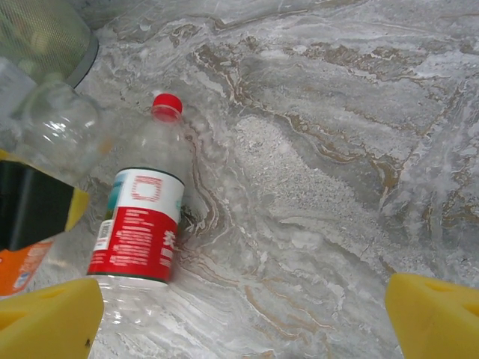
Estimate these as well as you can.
The red cap and the red-labelled bottle: which of them is farther from the lens? Return JSON. Answer: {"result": "red cap"}
The red-labelled bottle: how wide? I need it in centimetres. Return JSON. Answer: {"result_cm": 6.1}
How long would the red-labelled bottle be if I held it up to a ruler? I need it in centimetres. Return JSON. Answer: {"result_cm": 23.6}
